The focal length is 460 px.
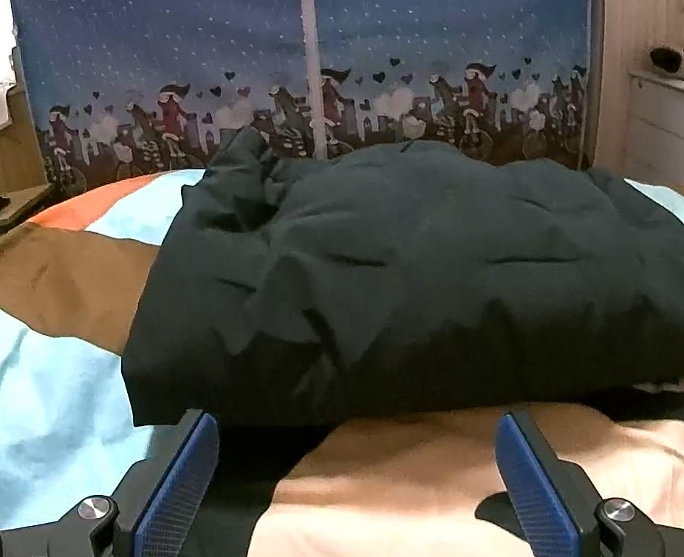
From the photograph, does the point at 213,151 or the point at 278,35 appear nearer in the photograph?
the point at 278,35

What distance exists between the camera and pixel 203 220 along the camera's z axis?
327 millimetres

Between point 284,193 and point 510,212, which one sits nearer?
point 510,212

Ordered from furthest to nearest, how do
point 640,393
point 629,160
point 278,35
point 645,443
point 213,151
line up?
point 629,160 → point 213,151 → point 278,35 → point 640,393 → point 645,443

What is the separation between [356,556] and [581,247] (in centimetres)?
25.4

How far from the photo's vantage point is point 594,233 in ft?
1.008

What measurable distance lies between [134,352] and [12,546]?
21.9 cm

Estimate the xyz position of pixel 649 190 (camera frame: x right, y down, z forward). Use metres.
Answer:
(0.481, -0.143, 0.584)

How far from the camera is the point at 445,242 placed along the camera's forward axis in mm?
292

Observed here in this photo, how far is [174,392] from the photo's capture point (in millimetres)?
263

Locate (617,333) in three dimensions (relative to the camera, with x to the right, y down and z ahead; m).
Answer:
(0.185, 0.036, 0.263)

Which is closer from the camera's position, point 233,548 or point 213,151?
point 233,548

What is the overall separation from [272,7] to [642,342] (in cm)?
96.4

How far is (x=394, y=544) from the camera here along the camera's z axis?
0.229 m

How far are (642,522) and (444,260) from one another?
8.90 inches

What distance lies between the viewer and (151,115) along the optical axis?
0.978m

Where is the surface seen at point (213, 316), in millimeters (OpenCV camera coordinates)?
(-79, 23, 271)

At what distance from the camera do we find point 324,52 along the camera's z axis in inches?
36.73

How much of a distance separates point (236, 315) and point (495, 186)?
0.706 feet

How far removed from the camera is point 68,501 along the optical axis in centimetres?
25.2

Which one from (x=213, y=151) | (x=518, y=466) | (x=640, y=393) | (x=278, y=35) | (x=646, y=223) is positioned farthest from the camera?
(x=213, y=151)

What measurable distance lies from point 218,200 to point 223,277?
92mm

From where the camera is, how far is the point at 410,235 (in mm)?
299
